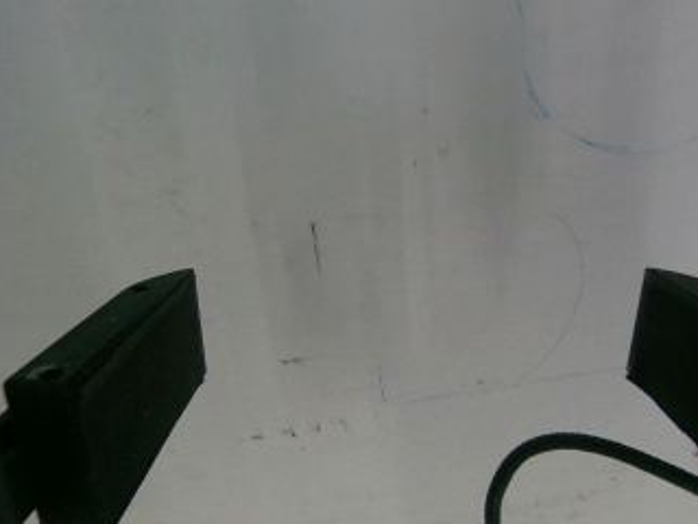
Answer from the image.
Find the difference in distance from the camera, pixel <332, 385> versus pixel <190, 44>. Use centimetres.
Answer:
3.2 centimetres.
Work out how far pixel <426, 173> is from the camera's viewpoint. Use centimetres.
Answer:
13.4 centimetres.
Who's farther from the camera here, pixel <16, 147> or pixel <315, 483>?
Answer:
Pixel <315, 483>.
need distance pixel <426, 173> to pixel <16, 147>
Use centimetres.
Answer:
11.3 centimetres.
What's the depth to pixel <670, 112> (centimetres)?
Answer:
12.9 centimetres.
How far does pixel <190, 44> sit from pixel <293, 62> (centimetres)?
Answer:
2.7 centimetres.
